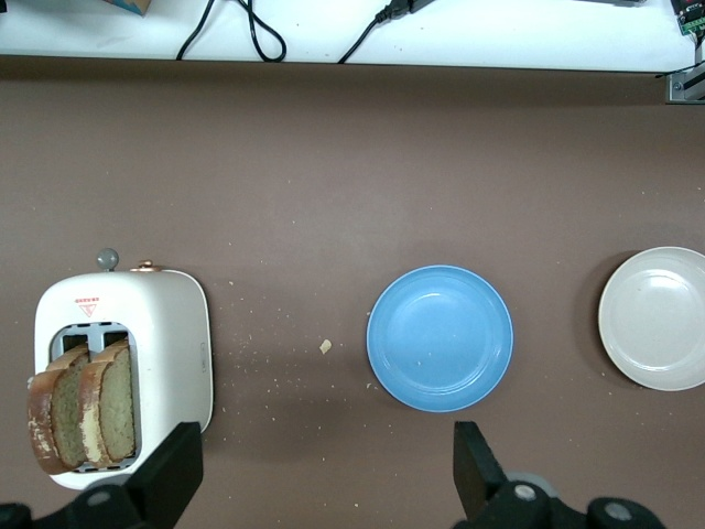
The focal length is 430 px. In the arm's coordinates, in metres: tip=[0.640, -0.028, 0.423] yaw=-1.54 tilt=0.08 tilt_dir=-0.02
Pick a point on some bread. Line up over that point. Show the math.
Bread: pixel (52, 407)
Going straight down, the gripper lands at: (348, 312)
Gap right in the picture ≈ -0.259 m
Gap up in the picture ≈ -0.057 m
Picture right, in the arm's axes = (cos(yaw), sin(yaw)) = (cos(-1.54), sin(-1.54)) = (0.031, -1.000)
Picture up, in the arm's axes = (-sin(yaw), cos(yaw)) = (1.000, 0.031)
Move = gap right × picture right + gap up × picture up = -0.259 × (0.031, -1.000) + (-0.057) × (1.000, 0.031) = (-0.065, 0.257) m
Target = tip + move = (0.640, -0.028) + (-0.065, 0.257) = (0.575, 0.229) m
Length of the move = √((-0.065)² + 0.257²) = 0.265 m
Already lined up (within 0.02 m)? 0.265 ≥ 0.02, so no
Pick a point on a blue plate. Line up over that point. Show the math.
Blue plate: pixel (438, 330)
Going straight down, the gripper lands at: (348, 312)
Gap right in the picture ≈ 0.124 m
Gap up in the picture ≈ -0.027 m
Picture right, in the arm's axes = (cos(yaw), sin(yaw)) = (cos(-1.54), sin(-1.54)) = (0.031, -1.000)
Picture up, in the arm's axes = (-sin(yaw), cos(yaw)) = (1.000, 0.031)
Move = gap right × picture right + gap up × picture up = 0.124 × (0.031, -1.000) + (-0.027) × (1.000, 0.031) = (-0.023, -0.125) m
Target = tip + move = (0.640, -0.028) + (-0.023, -0.125) = (0.617, -0.153) m
Length of the move = √((-0.023)² + (-0.125)²) = 0.127 m
Already lined up (within 0.02 m)? 0.127 ≥ 0.02, so no
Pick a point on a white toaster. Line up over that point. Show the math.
White toaster: pixel (152, 305)
Going straight down, the gripper lands at: (348, 312)
Gap right in the picture ≈ -0.201 m
Gap up in the picture ≈ 0.025 m
Picture right, in the arm's axes = (cos(yaw), sin(yaw)) = (cos(-1.54), sin(-1.54)) = (0.031, -1.000)
Picture up, in the arm's axes = (-sin(yaw), cos(yaw)) = (1.000, 0.031)
Move = gap right × picture right + gap up × picture up = -0.201 × (0.031, -1.000) + 0.025 × (1.000, 0.031) = (0.019, 0.202) m
Target = tip + move = (0.640, -0.028) + (0.019, 0.202) = (0.659, 0.174) m
Length of the move = √(0.019² + 0.202²) = 0.203 m
Already lined up (within 0.02 m)? 0.203 ≥ 0.02, so no
